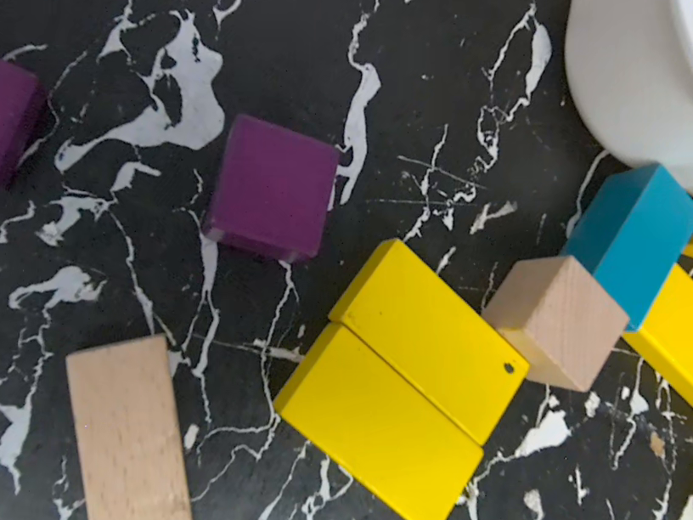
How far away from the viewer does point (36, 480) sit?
155 millimeters from the camera.
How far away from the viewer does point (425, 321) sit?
175 millimeters from the camera.
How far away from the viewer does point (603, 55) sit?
177 millimeters from the camera.
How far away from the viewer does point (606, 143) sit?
201 millimeters from the camera.
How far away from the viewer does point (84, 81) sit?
164 millimeters from the camera.
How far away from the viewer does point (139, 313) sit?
165 millimeters from the camera.
